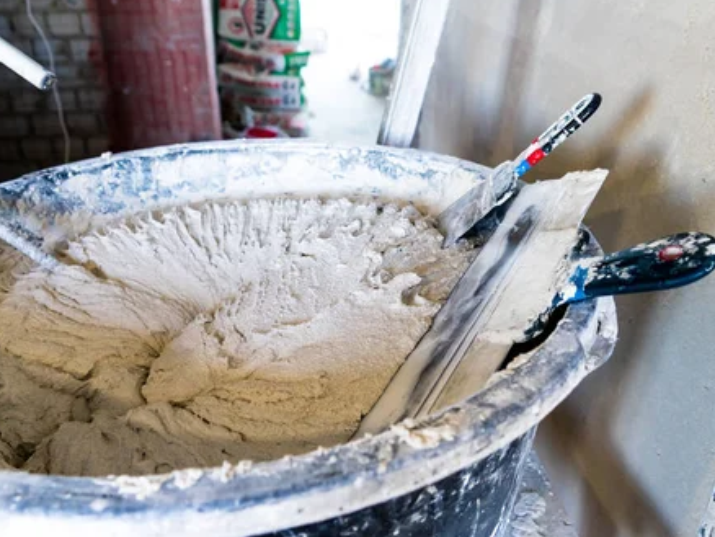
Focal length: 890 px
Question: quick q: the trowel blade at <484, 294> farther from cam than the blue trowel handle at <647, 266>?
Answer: yes

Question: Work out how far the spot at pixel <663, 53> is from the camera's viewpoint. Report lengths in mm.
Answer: about 907 millimeters

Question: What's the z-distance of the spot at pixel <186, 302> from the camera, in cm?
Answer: about 89.3 centimeters

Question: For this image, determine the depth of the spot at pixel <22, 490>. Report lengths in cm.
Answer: about 53.9 centimeters

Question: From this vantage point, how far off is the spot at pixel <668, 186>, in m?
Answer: about 0.914 meters

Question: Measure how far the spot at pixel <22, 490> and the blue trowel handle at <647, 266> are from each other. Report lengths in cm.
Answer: about 46.6 centimeters

